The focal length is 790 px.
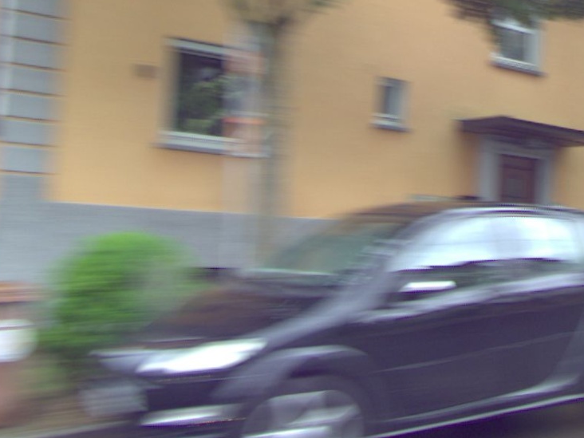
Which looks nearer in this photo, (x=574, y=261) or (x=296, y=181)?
(x=574, y=261)

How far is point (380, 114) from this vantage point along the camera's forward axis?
11642 mm

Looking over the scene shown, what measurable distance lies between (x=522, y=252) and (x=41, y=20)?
6349 mm

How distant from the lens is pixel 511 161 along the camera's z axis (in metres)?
12.6

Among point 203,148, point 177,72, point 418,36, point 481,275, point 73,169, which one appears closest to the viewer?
point 481,275

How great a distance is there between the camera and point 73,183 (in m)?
9.68

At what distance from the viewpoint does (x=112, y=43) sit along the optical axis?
9798 mm

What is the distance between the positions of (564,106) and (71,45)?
816 centimetres

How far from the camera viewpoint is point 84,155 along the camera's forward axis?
9.72 metres

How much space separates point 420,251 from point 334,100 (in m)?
5.72

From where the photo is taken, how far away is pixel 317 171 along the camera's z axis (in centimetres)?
1107

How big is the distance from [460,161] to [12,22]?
21.8 feet

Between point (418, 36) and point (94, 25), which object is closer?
point (94, 25)

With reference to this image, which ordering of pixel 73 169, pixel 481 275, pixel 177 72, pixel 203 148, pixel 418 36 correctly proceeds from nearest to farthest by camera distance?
pixel 481 275, pixel 73 169, pixel 203 148, pixel 418 36, pixel 177 72

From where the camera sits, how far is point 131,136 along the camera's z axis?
392 inches

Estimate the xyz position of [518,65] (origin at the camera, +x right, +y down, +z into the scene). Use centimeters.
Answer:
(379, -245, 1265)

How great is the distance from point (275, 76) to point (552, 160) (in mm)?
7530

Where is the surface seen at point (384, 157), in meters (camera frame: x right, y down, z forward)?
(1.39, -0.88, 11.57)

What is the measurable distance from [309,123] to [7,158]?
3860 mm

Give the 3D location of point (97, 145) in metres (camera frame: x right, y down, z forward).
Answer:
(-2.31, -0.86, 9.79)

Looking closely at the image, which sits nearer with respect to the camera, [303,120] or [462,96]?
[303,120]

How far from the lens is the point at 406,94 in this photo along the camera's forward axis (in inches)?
460

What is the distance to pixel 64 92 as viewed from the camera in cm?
958
